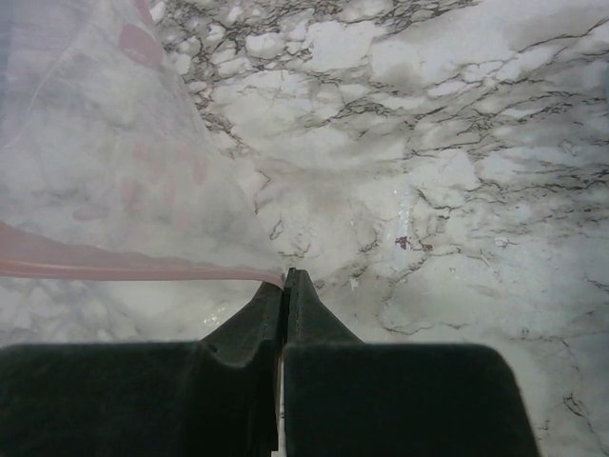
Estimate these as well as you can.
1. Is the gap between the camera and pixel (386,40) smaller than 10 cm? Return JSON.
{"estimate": false}
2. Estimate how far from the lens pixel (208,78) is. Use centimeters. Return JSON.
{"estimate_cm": 33.9}
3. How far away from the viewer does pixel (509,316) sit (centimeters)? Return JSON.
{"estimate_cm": 23.1}
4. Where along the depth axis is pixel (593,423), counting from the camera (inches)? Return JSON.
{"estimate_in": 8.3}
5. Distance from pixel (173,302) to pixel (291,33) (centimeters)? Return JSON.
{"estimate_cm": 25.4}
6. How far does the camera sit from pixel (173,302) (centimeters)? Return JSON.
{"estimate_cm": 33.7}
